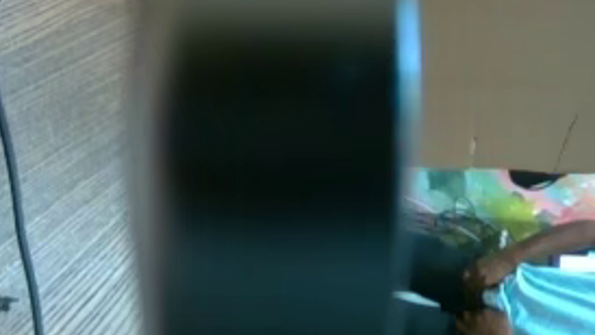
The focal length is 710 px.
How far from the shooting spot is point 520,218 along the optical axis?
245.1 centimetres

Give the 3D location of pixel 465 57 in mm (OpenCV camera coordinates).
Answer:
(213, -140, 891)

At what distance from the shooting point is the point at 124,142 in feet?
1.35

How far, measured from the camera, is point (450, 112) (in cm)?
93.3

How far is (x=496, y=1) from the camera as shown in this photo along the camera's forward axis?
2.779ft

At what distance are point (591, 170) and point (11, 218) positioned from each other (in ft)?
2.54

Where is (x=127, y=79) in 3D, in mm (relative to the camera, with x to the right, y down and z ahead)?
(-100, -52, 408)

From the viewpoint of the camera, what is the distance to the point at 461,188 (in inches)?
99.61

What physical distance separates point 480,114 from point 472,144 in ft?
0.15

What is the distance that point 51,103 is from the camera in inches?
13.89

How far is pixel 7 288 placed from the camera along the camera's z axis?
0.34 metres

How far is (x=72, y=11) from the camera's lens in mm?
362

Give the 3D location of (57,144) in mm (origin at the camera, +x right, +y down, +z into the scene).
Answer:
(-124, -12, 361)

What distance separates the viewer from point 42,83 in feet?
1.14
